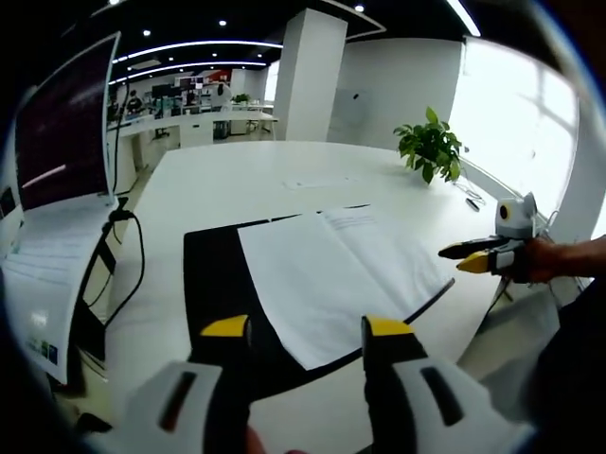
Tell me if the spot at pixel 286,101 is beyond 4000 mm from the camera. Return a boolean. False
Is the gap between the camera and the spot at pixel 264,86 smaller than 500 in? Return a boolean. True
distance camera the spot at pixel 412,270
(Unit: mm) 345 mm.
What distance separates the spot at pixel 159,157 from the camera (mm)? 2840 mm.
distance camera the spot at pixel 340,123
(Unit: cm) 329.2 cm.
